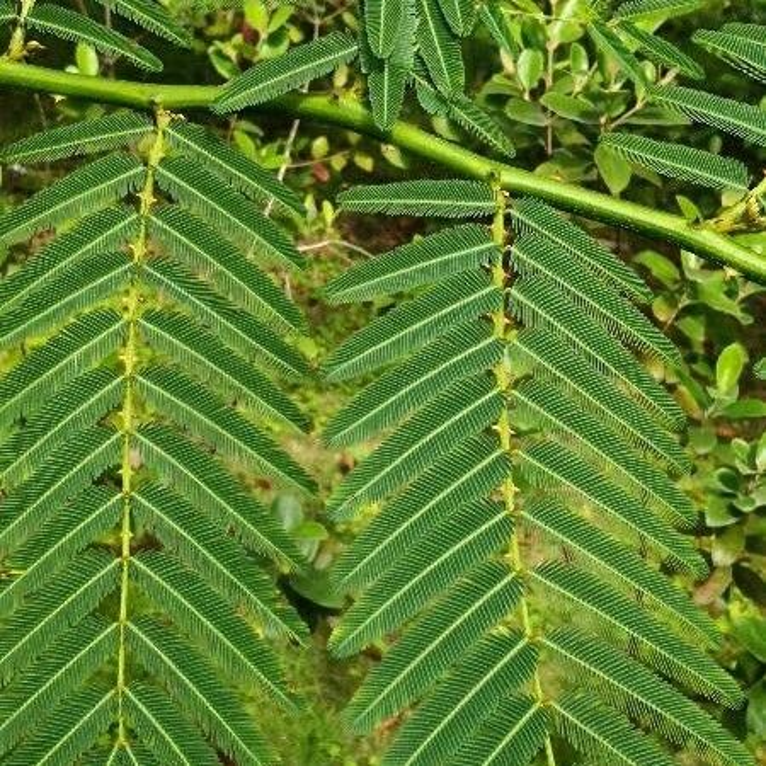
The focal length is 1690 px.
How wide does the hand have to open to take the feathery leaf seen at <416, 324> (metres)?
About 0.012 meters.
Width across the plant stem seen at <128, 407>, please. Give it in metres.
About 0.003 meters.
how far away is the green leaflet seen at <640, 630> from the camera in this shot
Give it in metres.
About 0.412 meters.
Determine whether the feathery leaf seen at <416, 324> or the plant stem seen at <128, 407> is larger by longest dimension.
The plant stem.
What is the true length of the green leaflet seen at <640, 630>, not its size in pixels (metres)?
About 0.058 meters.
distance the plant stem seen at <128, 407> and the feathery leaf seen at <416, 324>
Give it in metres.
About 0.077 meters.
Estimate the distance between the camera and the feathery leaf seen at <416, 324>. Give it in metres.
About 0.437 meters.
